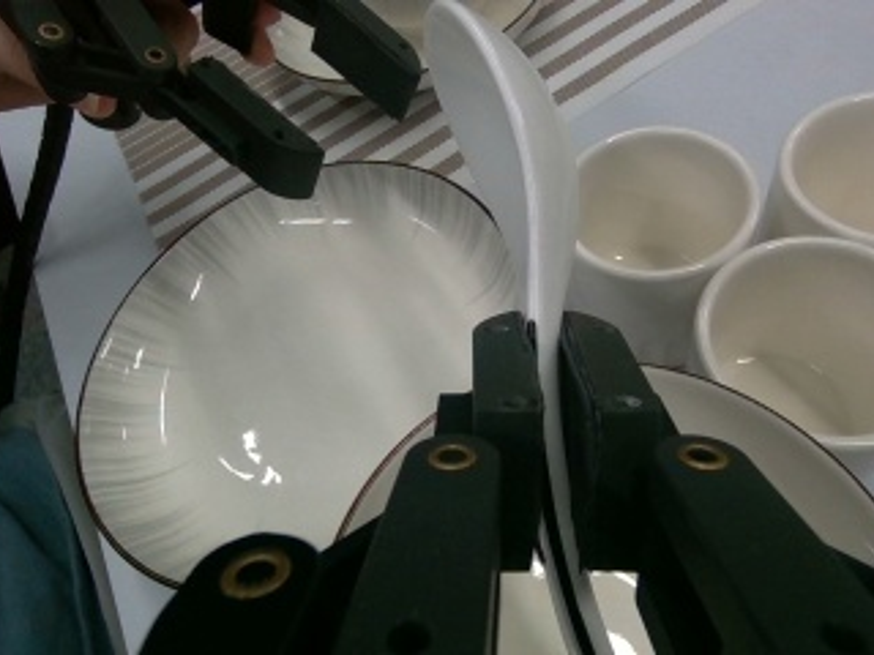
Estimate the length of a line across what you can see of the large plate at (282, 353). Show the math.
True span ≈ 18.0 cm
Edge pixels: (112, 545), (443, 181)
Apparent span = sqrt((443 - 112)^2 + (545 - 181)^2) = 492 px
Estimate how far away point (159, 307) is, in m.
0.26
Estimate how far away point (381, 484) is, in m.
0.12
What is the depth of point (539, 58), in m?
0.34
